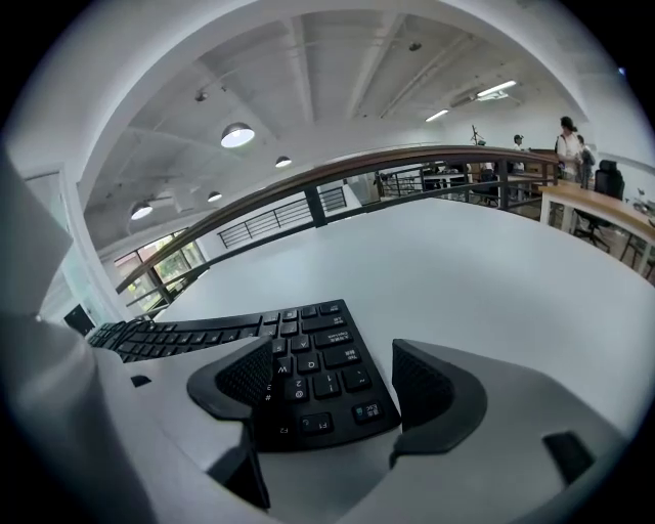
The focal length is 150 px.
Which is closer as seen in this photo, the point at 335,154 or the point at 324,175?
the point at 324,175

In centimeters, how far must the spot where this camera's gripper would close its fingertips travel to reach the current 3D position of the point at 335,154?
543.3

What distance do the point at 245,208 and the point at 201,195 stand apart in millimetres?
4999

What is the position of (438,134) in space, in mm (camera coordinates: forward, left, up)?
(3778, -3626, 4385)

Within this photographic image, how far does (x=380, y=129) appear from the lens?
12.825ft

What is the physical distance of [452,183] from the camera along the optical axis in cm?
212.9

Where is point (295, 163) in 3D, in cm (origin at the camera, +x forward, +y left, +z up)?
(421.8, 114.2, 304.7)

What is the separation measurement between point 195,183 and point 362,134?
5.072m

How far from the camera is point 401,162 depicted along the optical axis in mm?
547

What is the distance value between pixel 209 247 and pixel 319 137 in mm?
4865

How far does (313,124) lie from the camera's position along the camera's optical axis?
11.517ft

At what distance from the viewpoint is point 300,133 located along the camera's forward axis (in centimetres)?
363.3

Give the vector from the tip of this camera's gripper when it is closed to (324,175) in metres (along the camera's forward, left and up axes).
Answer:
(0.452, 0.023, 0.393)

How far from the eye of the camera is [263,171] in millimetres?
4099

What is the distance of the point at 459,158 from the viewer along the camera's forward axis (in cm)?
52.9

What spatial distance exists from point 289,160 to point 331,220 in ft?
12.957

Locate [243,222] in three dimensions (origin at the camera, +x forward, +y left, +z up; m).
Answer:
(4.628, 2.953, 1.319)

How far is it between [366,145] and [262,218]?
13.610ft

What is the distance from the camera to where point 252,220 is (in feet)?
15.352

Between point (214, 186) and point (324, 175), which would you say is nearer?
point (324, 175)

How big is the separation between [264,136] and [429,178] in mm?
4158

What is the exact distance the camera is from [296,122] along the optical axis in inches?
127.20
